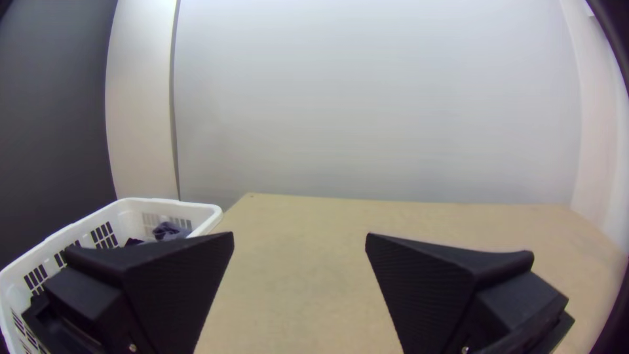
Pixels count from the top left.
What is the depth value of the wall at (373, 99)? Round it. Tell me briefly. Not visible? Then just say N/A.
Approximately 59cm.
How far is the spot at pixel (382, 99) from where the picture was taken? Round it. Tell me briefly.
Looks like 59cm.
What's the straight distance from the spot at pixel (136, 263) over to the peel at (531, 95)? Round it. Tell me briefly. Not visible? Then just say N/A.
N/A
between the spot at pixel (219, 113) and the spot at pixel (107, 179) which is further from camera
Tell me briefly.
Probably the spot at pixel (107, 179).
